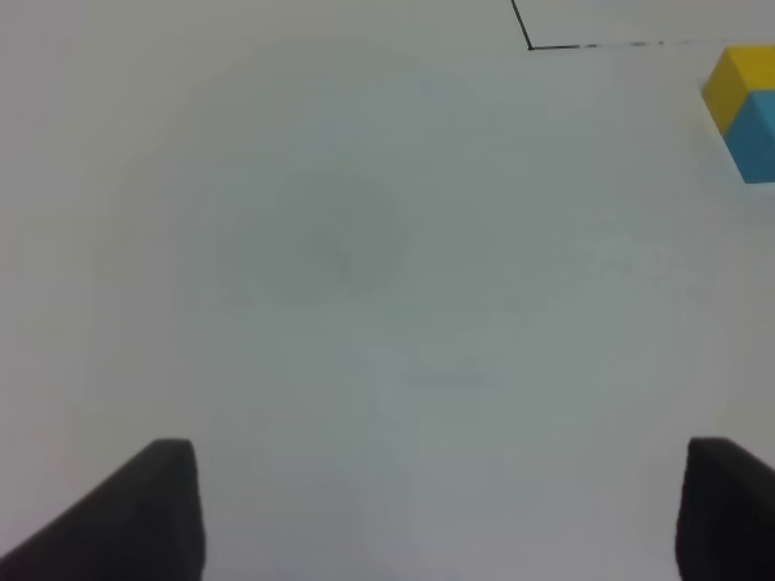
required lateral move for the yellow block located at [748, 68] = right
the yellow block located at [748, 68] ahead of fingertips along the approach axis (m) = 0.391
